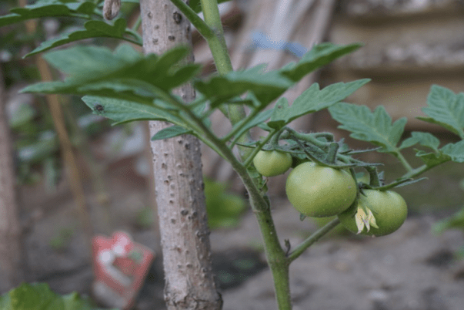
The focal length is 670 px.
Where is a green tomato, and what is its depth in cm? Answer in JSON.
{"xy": [320, 190], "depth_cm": 44.2}
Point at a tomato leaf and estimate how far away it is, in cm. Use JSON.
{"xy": [121, 78], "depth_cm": 33.3}
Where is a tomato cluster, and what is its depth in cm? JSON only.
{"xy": [335, 195], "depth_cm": 44.7}
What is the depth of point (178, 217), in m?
0.56
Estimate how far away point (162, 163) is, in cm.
55.5
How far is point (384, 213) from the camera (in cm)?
47.3
